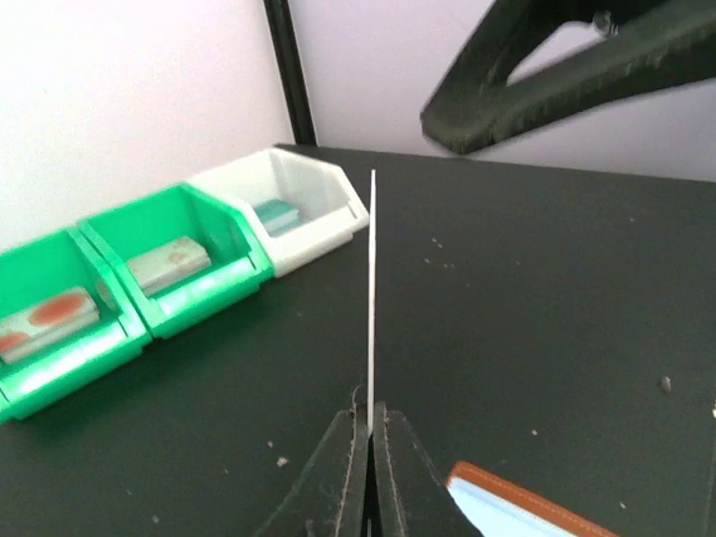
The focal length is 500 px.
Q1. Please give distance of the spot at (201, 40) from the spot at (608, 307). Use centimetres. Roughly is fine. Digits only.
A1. 68

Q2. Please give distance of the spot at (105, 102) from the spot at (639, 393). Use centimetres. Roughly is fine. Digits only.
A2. 69

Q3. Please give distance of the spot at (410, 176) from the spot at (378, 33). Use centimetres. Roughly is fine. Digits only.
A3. 25

